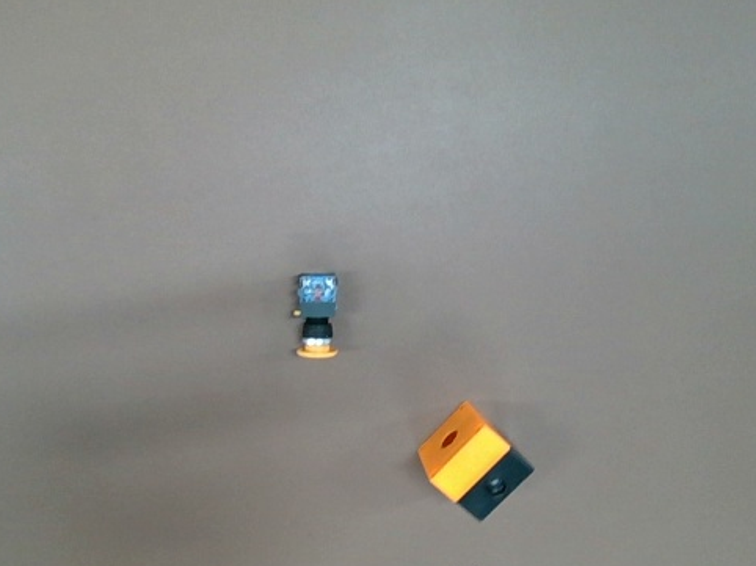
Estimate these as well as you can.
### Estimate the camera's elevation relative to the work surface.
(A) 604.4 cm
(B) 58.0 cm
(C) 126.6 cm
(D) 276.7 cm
B

